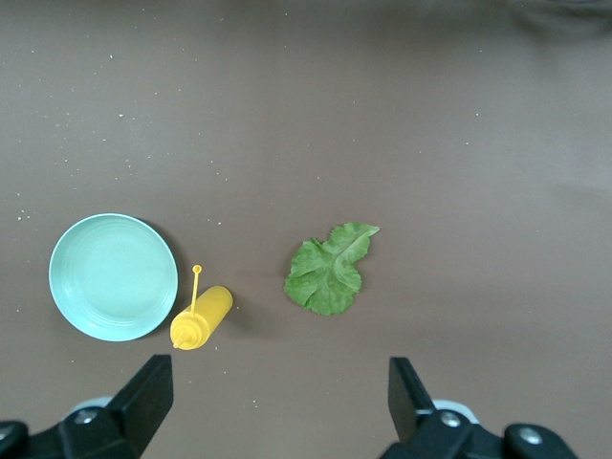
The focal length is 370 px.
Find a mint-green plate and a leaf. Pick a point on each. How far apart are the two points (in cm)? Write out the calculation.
Mint-green plate: at (113, 276), depth ≈ 58.0 cm
Leaf: at (323, 279), depth ≈ 57.6 cm
Gap across the image ≈ 33.2 cm
Depth gap = 58.0 - 57.6 = 0.4 cm
Total distance = sqrt(gap across the image^2 + depth gap^2) = sqrt(33.2^2 + 0.4^2) = 33.2 cm
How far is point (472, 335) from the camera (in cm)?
58.9
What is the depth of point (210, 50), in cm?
55.5
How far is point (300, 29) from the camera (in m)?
0.55
